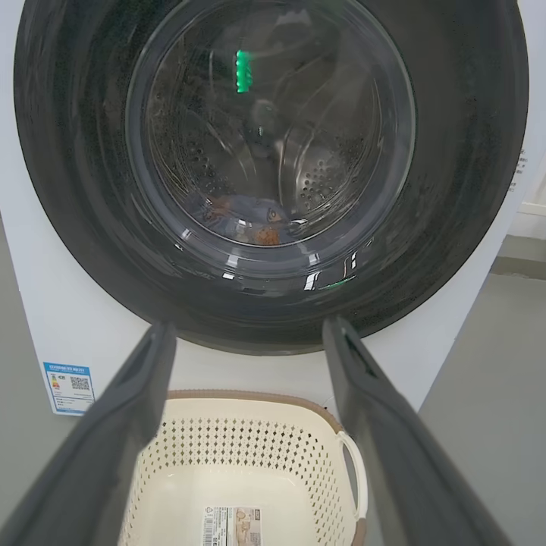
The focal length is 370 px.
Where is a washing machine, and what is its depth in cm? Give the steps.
Location: (266, 154)
Edge pixels: (0, 207), (516, 207)
Apparent size = 516 - 0 = 516 px
Real size ≈ 58.7 cm
Distance from the camera = focal length · real size / apparent size = 370 · 58.7 / 516 = 42.1 cm
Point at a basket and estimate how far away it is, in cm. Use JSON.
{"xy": [246, 448], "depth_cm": 53.8}
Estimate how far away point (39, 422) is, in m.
0.570
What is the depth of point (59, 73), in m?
0.321
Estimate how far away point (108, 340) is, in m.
0.502
